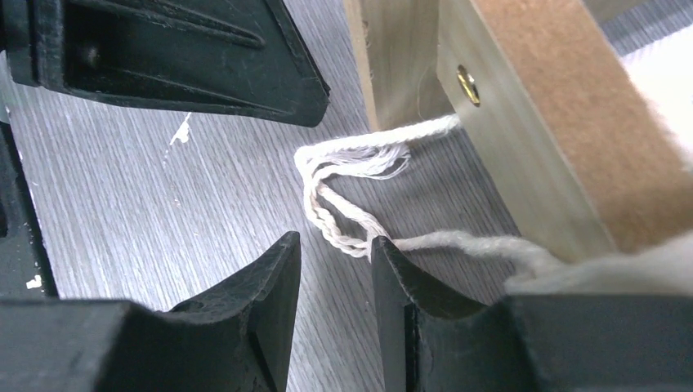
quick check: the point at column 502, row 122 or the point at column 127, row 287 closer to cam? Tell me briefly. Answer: Going with the point at column 502, row 122.
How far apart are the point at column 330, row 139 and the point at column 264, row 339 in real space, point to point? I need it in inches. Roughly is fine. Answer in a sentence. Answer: The distance is about 5 inches.
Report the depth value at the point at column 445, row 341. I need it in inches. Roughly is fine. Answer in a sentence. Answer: The point at column 445, row 341 sits about 2 inches away.
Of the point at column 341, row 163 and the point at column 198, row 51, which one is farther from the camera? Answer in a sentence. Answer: The point at column 341, row 163, it's more distant.
